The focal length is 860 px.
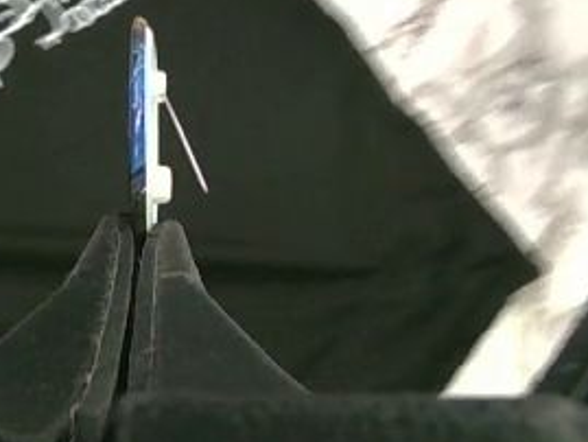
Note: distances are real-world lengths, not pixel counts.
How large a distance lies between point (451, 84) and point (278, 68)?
0.429 ft

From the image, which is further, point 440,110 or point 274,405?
point 440,110

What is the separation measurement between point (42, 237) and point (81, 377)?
316mm

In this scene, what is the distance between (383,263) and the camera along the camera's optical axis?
0.484m

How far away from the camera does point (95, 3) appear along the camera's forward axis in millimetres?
429

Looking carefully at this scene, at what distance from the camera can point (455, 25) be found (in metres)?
0.575

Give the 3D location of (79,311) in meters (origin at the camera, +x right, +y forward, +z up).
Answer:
(-0.025, 0.100, -0.011)

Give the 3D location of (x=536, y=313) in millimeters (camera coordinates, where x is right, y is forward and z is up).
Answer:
(143, 541, -54)

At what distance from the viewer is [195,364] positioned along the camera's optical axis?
3.38 inches

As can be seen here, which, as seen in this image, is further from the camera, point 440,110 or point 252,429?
point 440,110

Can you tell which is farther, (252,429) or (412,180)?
(412,180)

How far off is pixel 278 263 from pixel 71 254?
0.367 ft

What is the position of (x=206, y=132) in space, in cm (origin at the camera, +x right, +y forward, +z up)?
(-4.6, 44.7, 4.7)

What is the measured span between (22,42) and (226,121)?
11.5 cm

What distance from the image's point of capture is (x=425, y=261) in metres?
0.499

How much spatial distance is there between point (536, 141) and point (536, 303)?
11.0cm

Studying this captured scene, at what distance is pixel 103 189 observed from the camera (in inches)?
15.98

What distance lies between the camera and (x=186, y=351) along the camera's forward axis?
0.293 ft

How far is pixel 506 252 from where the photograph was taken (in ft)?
1.742

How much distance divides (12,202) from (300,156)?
0.166 meters

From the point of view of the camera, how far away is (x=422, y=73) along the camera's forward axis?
0.546 m
